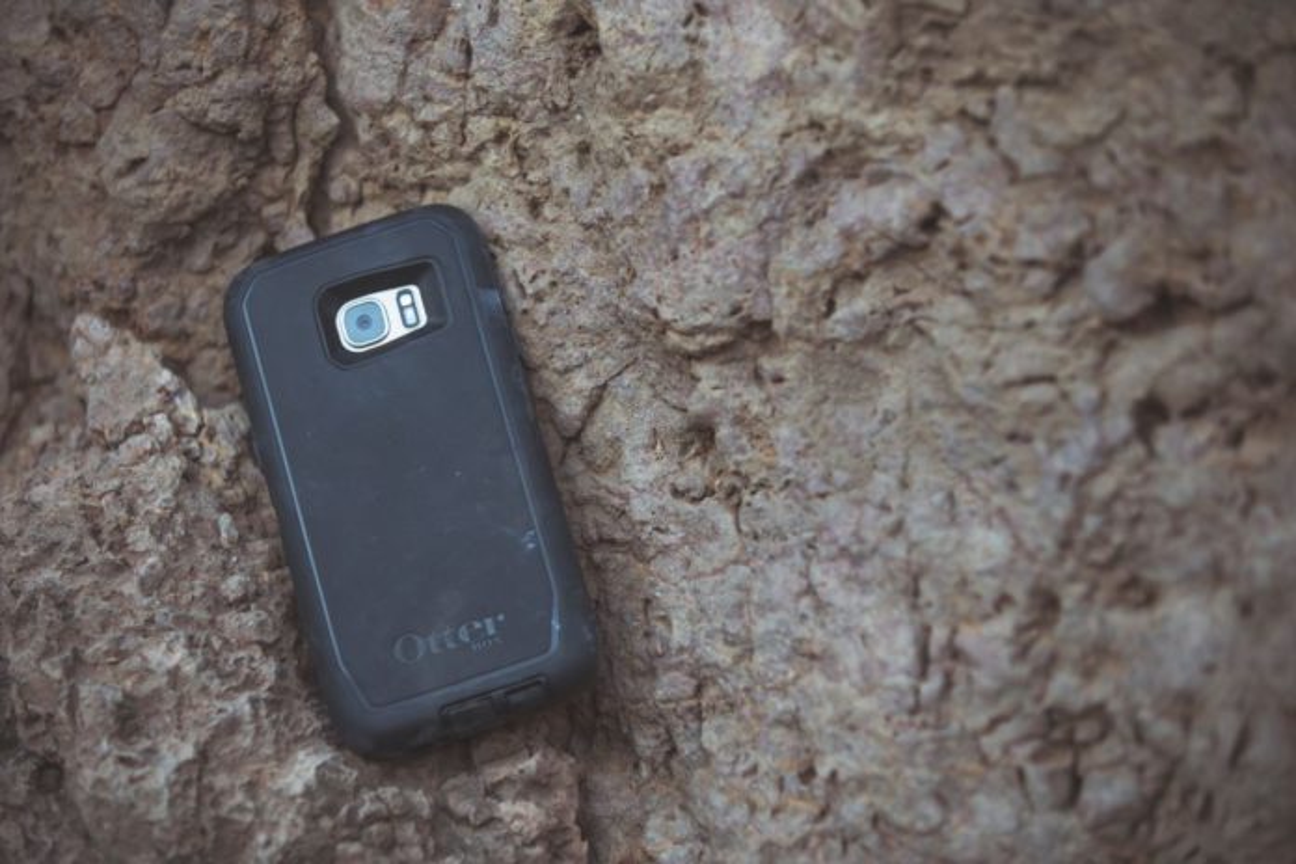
i need the depth for the phone in rugged case
Answer in a sentence.
Answer: The phone in rugged case has a depth from the camera of 626 mm.
Work out how far the spot at pixel column 77, row 516 is from the camera's viewpoint. Answer in a sentence.
Answer: Looking through the camera, the spot at pixel column 77, row 516 is about 623 mm away.
How far is the phone in rugged case near column 408, row 479 away from the spot at pixel column 861, row 607? Answer in a sentence.
Answer: A string stretched from the phone in rugged case near column 408, row 479 to the spot at pixel column 861, row 607 would measure 140 mm.
How far away does the spot at pixel column 861, row 607 sit from the point where this was shot? Answer in a sentence.
Answer: The spot at pixel column 861, row 607 lies at roughly 587 mm from the camera.
In this photo, does the spot at pixel column 753, row 405 lie less than 1000 mm from the point the shot was taken from? Reply YES or NO.
Answer: YES
Is the spot at pixel column 1170, row 699 less than 300 mm from the camera? Reply YES or NO.
Answer: NO
Find the real distance, not the image one, between the spot at pixel column 77, row 516 and the spot at pixel column 753, row 405. Answer in a sentence.
Answer: Going straight from the spot at pixel column 77, row 516 to the spot at pixel column 753, row 405 covers 201 mm.
